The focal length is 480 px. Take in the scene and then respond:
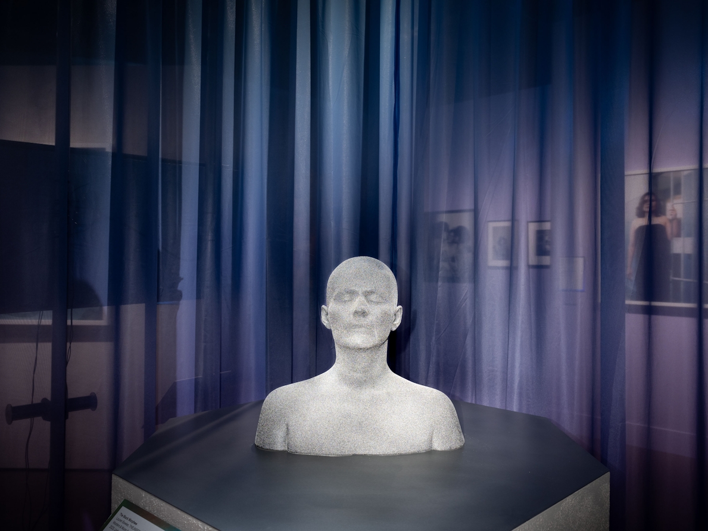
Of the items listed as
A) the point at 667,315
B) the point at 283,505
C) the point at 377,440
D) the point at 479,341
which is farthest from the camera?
the point at 479,341

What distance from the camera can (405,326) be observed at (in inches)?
78.0

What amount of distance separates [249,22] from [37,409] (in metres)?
1.66

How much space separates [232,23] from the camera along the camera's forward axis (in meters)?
1.94

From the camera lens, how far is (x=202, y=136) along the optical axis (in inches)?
74.6

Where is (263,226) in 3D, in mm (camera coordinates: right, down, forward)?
(-378, -163, 2000)

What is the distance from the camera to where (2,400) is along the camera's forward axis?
1615 millimetres

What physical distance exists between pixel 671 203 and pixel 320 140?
1.31 m

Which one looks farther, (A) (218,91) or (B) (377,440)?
(A) (218,91)

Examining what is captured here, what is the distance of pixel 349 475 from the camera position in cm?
117

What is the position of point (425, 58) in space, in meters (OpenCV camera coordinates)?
(0.28, -0.82, 1.90)

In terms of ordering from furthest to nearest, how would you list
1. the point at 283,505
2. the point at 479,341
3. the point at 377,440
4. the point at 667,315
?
the point at 479,341, the point at 667,315, the point at 377,440, the point at 283,505

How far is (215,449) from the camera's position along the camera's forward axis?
1341 millimetres

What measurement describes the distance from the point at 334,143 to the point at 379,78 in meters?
0.33

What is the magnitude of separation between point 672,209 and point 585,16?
719mm

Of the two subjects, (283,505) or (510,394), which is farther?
(510,394)

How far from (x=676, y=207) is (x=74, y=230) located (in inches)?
78.8

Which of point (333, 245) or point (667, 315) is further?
point (333, 245)

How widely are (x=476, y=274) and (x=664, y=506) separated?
0.94 meters

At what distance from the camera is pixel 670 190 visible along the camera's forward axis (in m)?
1.50

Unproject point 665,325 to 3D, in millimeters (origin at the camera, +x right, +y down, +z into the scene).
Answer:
(992, 191, 1517)

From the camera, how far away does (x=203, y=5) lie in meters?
1.93

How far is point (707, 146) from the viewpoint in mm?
1457
